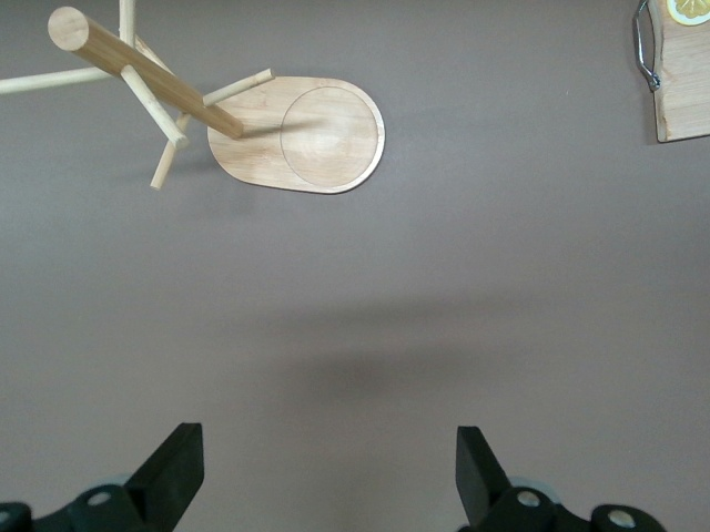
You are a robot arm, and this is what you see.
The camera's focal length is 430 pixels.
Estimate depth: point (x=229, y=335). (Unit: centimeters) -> approx. 56 cm
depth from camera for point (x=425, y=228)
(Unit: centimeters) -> approx. 53 cm
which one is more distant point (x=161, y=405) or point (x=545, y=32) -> point (x=161, y=405)
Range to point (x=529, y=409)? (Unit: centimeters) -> approx. 55 cm
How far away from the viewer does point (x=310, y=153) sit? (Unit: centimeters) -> approx. 52 cm
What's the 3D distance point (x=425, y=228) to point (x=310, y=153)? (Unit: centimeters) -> approx. 17 cm
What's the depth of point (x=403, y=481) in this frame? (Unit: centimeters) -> approx. 58 cm
